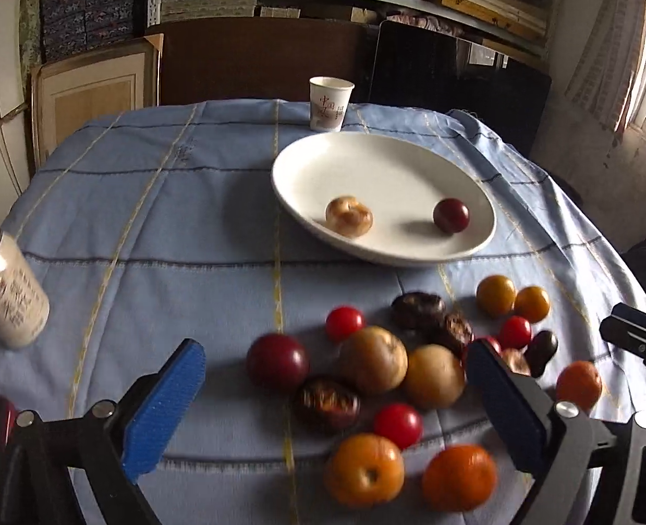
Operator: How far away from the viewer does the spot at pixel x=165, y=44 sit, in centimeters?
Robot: 94 centimeters.
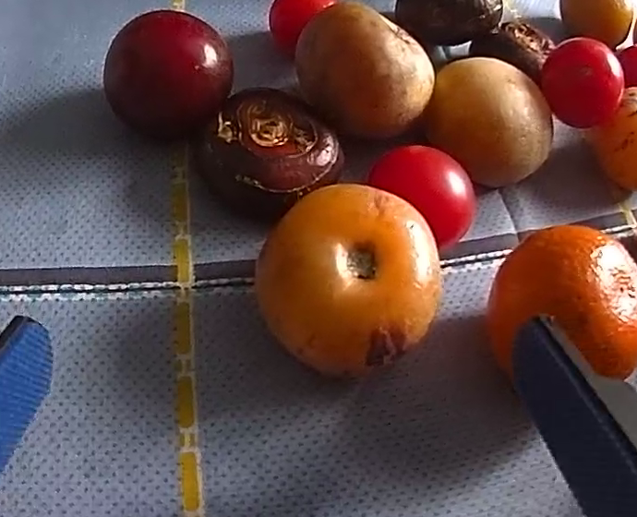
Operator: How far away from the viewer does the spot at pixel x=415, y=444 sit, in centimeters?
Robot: 14 centimeters.
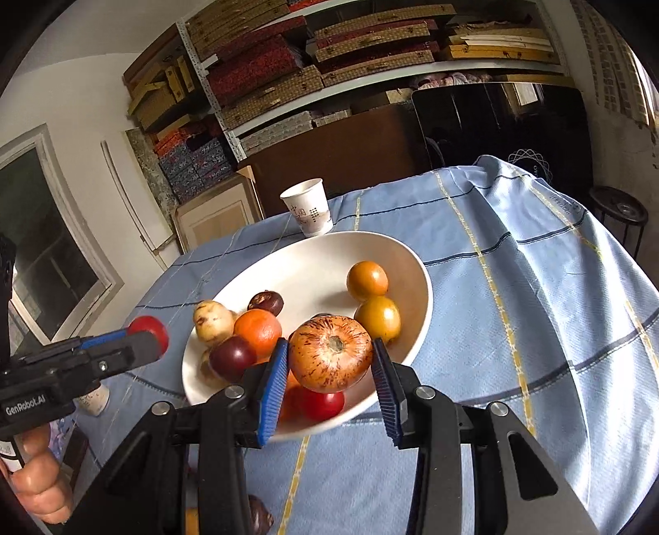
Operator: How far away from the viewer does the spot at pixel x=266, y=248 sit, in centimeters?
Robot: 46 centimeters.
